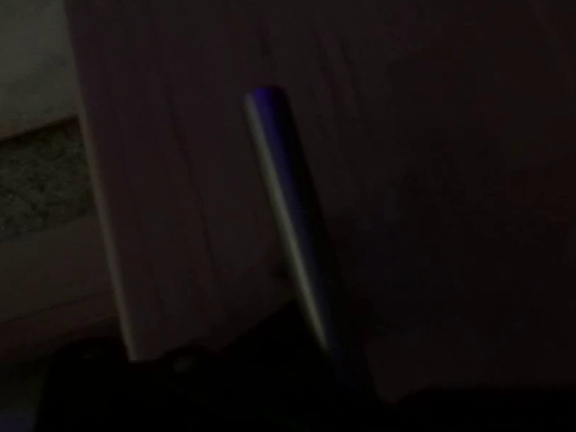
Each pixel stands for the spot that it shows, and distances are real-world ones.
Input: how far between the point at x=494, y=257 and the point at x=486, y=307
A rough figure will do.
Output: I'd say 2 cm.
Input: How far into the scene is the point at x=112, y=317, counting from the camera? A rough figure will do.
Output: Maybe 33 cm.
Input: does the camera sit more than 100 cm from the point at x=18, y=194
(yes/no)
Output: No.
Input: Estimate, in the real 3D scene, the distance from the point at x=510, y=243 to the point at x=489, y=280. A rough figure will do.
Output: Looks like 2 cm.
